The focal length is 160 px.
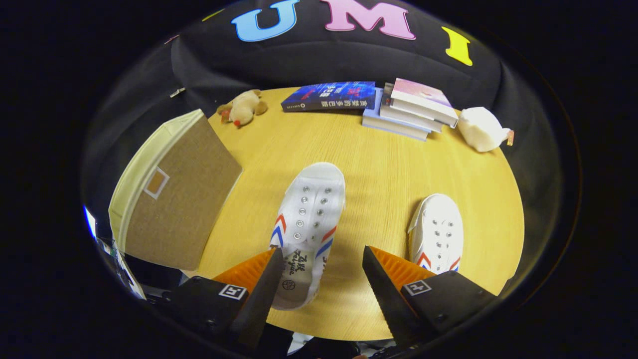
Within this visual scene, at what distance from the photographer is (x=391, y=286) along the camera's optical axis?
0.075m

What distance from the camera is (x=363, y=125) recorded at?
37.1 centimetres

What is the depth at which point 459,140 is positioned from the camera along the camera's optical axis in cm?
31.7

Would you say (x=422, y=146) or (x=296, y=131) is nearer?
(x=422, y=146)

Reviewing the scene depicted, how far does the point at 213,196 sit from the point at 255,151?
0.160 meters

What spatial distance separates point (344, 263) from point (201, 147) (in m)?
0.286

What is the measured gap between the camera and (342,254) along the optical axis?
0.673ft

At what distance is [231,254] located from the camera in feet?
0.700

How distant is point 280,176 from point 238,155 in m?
0.153

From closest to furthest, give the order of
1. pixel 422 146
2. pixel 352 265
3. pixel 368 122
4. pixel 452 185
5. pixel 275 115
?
pixel 352 265 < pixel 452 185 < pixel 422 146 < pixel 368 122 < pixel 275 115

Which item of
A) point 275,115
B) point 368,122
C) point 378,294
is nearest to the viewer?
point 378,294

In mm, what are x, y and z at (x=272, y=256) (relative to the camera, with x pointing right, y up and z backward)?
(-44, -70, -125)

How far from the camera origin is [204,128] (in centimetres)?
19.0

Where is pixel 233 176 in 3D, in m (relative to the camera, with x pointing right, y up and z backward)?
(-0.180, 0.022, -0.295)

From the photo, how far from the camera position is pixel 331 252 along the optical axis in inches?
8.22

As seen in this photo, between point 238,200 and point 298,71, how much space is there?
2.271 ft

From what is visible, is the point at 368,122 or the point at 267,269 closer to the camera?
the point at 267,269

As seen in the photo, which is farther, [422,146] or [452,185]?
[422,146]

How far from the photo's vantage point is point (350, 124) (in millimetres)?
378

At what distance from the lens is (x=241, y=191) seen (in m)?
0.288

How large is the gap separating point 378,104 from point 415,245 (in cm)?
39.0

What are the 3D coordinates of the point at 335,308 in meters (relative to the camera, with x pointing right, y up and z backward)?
(0.016, -0.186, -0.157)

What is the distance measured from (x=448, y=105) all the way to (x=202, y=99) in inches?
47.39
